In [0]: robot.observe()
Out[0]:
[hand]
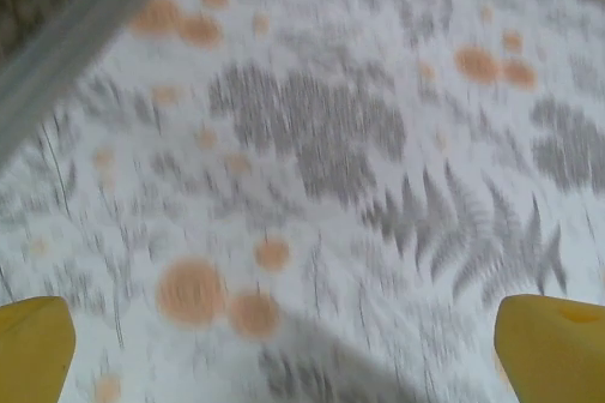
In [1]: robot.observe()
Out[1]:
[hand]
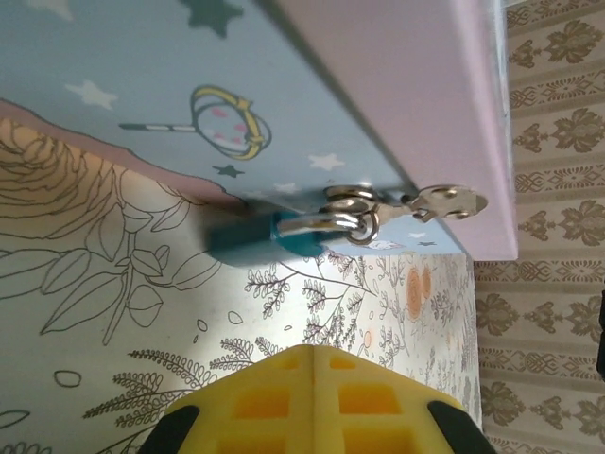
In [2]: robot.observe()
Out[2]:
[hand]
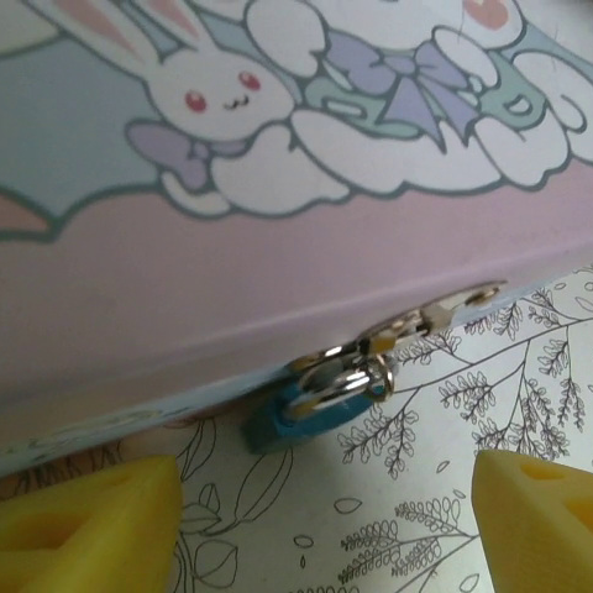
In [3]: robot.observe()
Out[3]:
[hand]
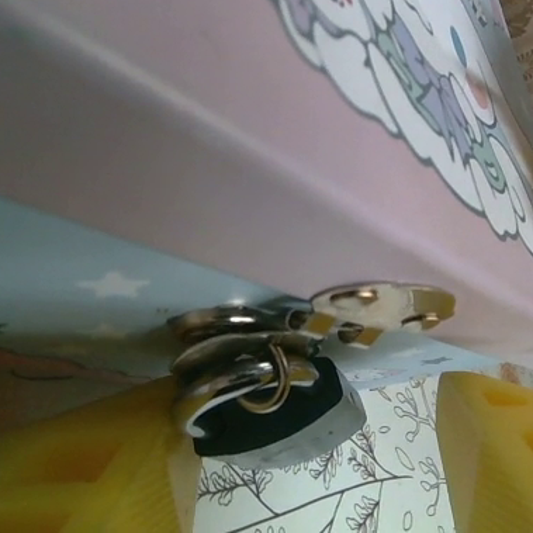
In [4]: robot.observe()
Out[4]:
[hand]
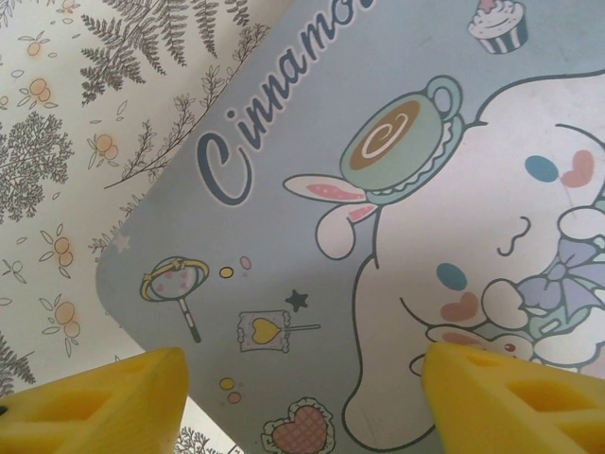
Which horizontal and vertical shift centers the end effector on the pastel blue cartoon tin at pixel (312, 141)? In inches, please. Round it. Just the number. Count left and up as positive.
+0, +2

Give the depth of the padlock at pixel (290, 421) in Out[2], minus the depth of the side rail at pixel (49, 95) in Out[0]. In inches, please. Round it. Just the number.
-9

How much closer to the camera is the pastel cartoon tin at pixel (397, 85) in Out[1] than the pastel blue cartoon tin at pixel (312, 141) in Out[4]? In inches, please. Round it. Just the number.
2

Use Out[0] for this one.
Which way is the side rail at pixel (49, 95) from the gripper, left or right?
left

